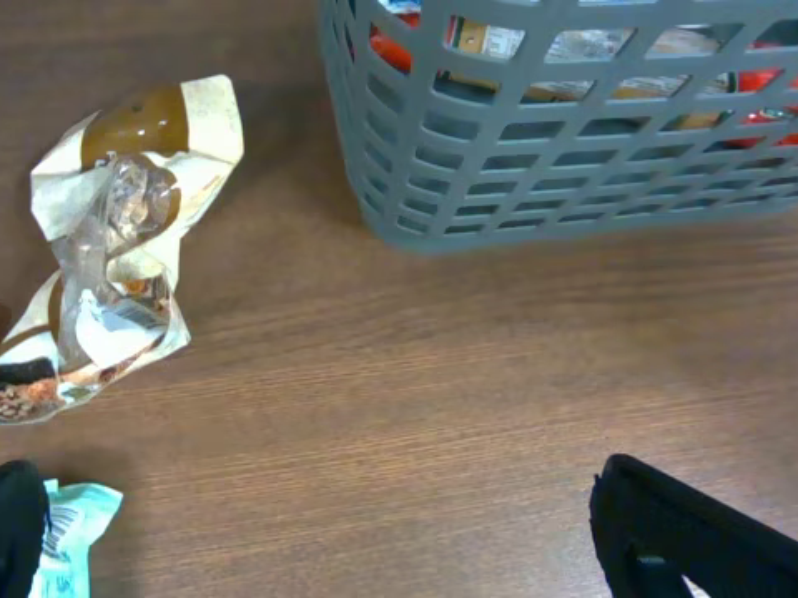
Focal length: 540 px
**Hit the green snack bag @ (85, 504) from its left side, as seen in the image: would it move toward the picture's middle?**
yes

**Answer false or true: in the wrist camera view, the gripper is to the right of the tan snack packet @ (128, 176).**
true

